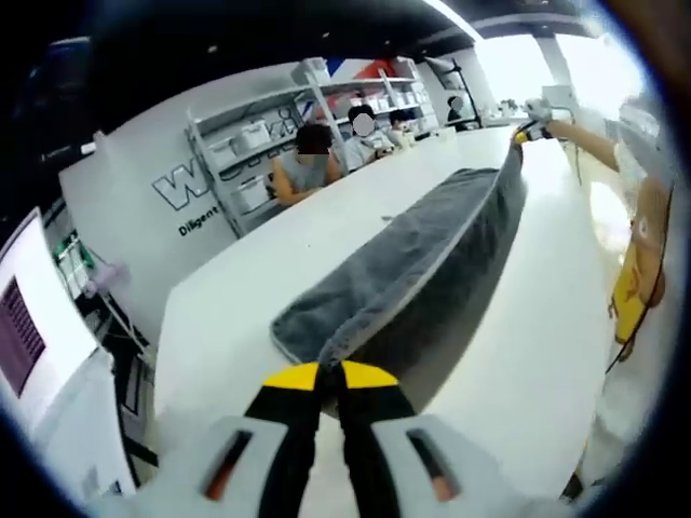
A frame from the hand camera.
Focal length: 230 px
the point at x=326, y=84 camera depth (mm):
2359
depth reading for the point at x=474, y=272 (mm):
224
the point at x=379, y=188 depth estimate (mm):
787
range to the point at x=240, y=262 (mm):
721
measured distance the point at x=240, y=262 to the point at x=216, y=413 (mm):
568
